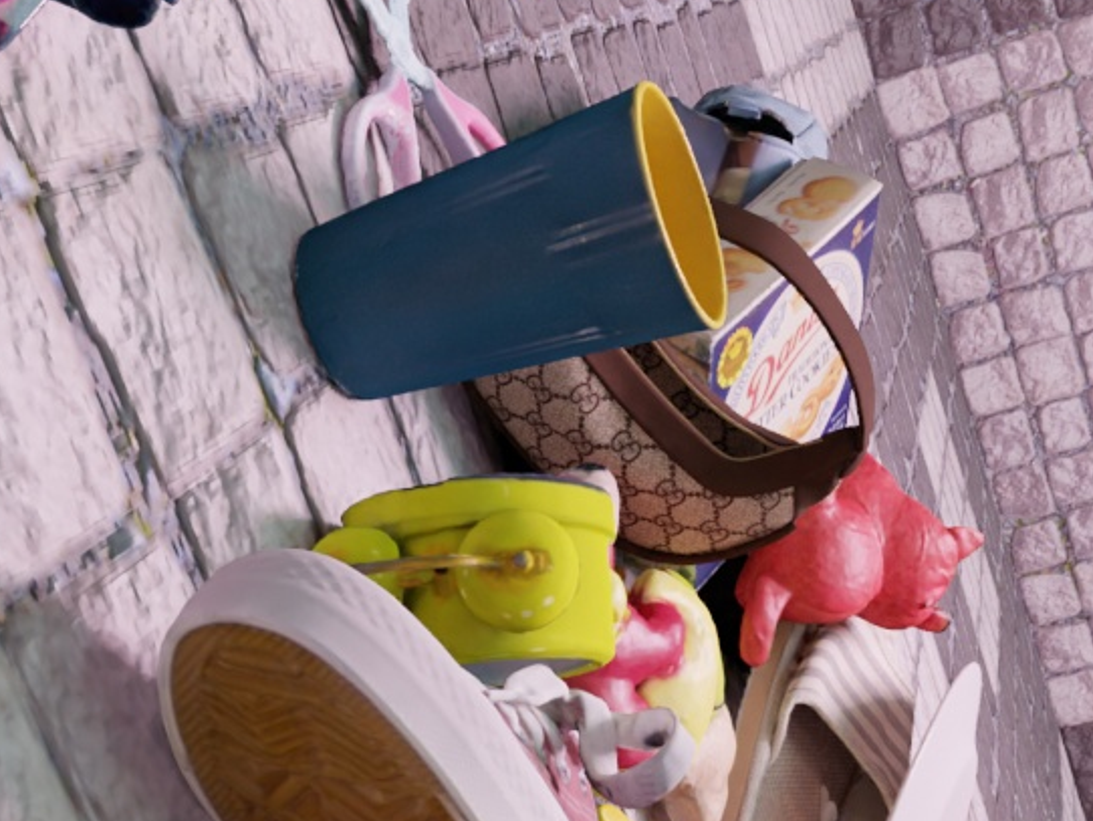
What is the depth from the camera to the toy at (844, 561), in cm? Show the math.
Opposite edges: (750, 555), (972, 554)
Physical span across the line of sight ≈ 10.4 cm
Apparent span = √((972 − 750)² + (555 − 554)²) = 222 px
Focal length ≈ 1850 px
Depth = focal length × physical span / apparent span = 1850 × 10.4 / 222 = 86.7 cm
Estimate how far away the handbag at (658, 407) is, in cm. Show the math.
Opposite edges: (533, 465), (810, 257)
Physical span across the line of sight ≈ 12.4 cm
Apparent span = √((810 − 533)² + (465 − 257)²) = 346 px
Depth = focal length × physical span / apparent span = 1850 × 12.4 / 346 = 66.3 cm
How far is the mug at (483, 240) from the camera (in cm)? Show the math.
Opposite edges: (302, 327), (709, 191)
Physical span across the line of sight ≈ 13.5 cm
Apparent span = √((709 − 302)² + (327 − 191)²) = 429 px
Depth = focal length × physical span / apparent span = 1850 × 13.5 / 429 = 58.2 cm
